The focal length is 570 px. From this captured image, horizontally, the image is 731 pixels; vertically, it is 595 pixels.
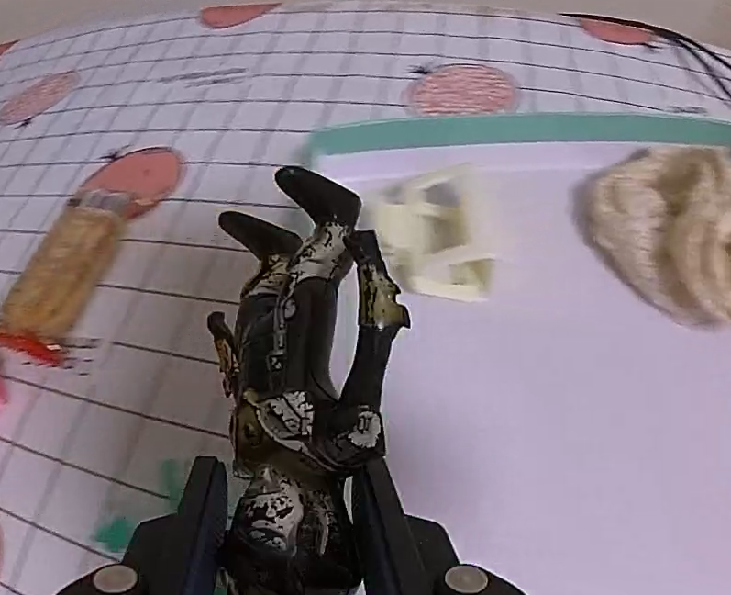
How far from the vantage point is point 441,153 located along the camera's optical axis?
0.862 ft

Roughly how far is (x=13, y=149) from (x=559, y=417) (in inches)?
15.09

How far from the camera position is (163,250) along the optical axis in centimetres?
26.2

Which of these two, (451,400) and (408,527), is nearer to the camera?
(408,527)

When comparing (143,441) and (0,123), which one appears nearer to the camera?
(143,441)

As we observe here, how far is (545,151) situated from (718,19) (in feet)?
0.903

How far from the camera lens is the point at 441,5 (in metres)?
0.380

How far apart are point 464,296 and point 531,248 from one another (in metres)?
0.042

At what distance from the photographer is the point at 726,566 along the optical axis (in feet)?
0.506

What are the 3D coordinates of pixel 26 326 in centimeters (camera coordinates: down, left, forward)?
(1.2, 14.8, 21.6)

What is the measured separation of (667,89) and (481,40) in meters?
0.128

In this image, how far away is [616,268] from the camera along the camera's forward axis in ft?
0.750

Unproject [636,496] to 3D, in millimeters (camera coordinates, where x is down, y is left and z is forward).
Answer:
(67, -98, 174)

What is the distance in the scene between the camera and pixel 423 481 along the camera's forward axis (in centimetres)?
18.5

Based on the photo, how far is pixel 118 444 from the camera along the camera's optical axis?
20.3 centimetres

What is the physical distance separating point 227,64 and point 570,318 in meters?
0.280

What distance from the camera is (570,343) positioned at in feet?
0.691

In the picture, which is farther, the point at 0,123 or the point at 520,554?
the point at 0,123

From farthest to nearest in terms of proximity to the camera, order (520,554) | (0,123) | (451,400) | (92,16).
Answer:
(92,16)
(0,123)
(451,400)
(520,554)

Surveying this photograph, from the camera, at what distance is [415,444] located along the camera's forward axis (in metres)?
0.193

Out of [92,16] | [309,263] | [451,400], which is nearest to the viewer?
[309,263]

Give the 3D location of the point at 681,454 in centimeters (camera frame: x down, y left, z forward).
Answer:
(5.5, -11.9, 18.1)

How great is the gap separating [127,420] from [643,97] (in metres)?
0.334
